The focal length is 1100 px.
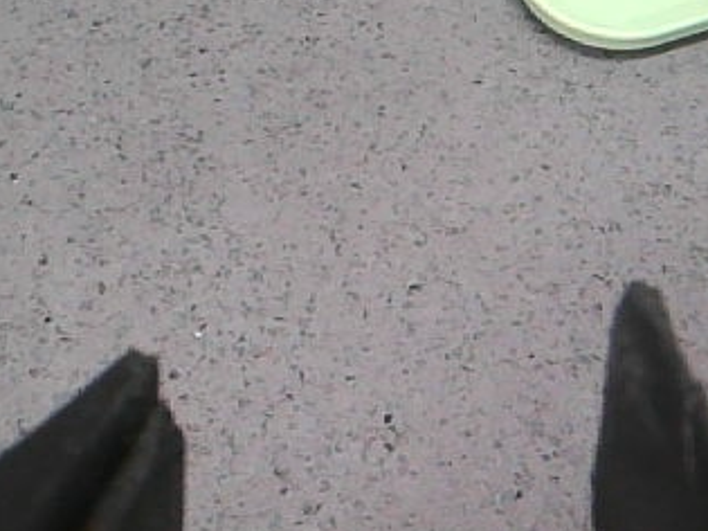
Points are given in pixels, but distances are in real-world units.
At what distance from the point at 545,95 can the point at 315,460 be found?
0.146m

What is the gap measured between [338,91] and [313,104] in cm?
1.0

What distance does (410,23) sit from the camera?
37.9 centimetres

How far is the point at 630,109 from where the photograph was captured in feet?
1.182

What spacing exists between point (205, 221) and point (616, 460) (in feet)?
0.767

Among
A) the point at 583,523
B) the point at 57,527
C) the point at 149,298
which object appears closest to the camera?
the point at 57,527

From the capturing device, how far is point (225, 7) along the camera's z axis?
38.2 cm

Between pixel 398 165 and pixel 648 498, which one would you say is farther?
pixel 398 165

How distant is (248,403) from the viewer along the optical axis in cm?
30.6

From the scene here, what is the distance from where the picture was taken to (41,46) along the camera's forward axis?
373mm

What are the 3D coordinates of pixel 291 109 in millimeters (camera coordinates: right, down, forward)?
(-21, -51, 360)

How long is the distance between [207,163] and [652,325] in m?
0.250

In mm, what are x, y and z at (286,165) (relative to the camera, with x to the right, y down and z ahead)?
(-21, -32, 348)

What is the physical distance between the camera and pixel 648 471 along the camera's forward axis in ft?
0.353

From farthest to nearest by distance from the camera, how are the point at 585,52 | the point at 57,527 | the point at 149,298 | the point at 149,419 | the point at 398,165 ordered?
the point at 585,52, the point at 398,165, the point at 149,298, the point at 149,419, the point at 57,527

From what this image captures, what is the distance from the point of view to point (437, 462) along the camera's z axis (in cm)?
29.7

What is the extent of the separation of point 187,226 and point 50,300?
0.146 ft

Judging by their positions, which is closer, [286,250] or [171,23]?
[286,250]

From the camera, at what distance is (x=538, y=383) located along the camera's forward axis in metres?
0.309

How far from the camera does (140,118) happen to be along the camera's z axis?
357mm

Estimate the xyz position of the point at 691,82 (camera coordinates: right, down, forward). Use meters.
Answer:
(0.114, -0.062, 0.366)

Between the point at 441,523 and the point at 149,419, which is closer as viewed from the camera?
the point at 149,419
